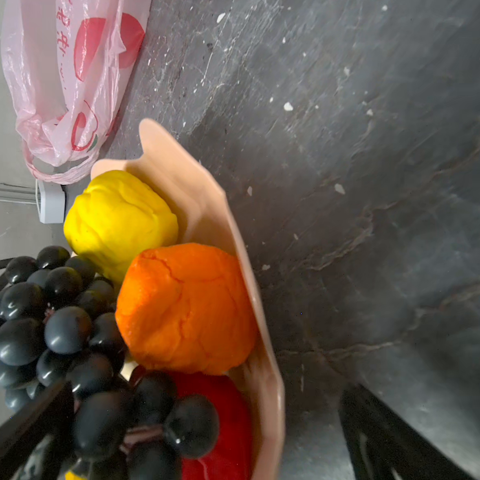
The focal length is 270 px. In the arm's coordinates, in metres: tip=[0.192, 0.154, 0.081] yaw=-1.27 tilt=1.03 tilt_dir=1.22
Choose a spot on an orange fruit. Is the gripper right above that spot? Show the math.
Orange fruit: at (189, 304)
Going straight down, the gripper lands at: (320, 348)
Offset right in the picture ≈ -0.012 m
Offset up in the picture ≈ 0.027 m
Picture right, in the arm's axes = (cos(yaw), sin(yaw)) = (cos(-1.27), sin(-1.27)) = (0.296, -0.955)
Picture up, in the arm's axes = (-sin(yaw), cos(yaw)) = (0.955, 0.296)
Move = offset right * picture right + offset up * picture up = -0.012 * (0.296, -0.955) + 0.027 * (0.955, 0.296) = (0.022, 0.019) m
Goal = tip + move = (0.192, 0.154) + (0.022, 0.019) = (0.214, 0.173) m
Length of the move = sqrt(0.022^2 + 0.019^2) = 0.029 m
Lined up (within 0.02 m)? 0.029 >= 0.02, so no
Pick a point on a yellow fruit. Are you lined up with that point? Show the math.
Yellow fruit: at (117, 220)
Going straight down, the gripper lands at: (320, 348)
Offset right in the picture ≈ -0.083 m
Offset up in the picture ≈ 0.064 m
Picture right, in the arm's axes = (cos(yaw), sin(yaw)) = (cos(-1.27), sin(-1.27)) = (0.296, -0.955)
Picture up, in the arm's axes = (-sin(yaw), cos(yaw)) = (0.955, 0.296)
Move = offset right * picture right + offset up * picture up = -0.083 * (0.296, -0.955) + 0.064 * (0.955, 0.296) = (0.037, 0.098) m
Goal = tip + move = (0.192, 0.154) + (0.037, 0.098) = (0.229, 0.252) m
Length of the move = sqrt(0.037^2 + 0.098^2) = 0.105 m
Lined up (within 0.02 m)? 0.105 >= 0.02, so no
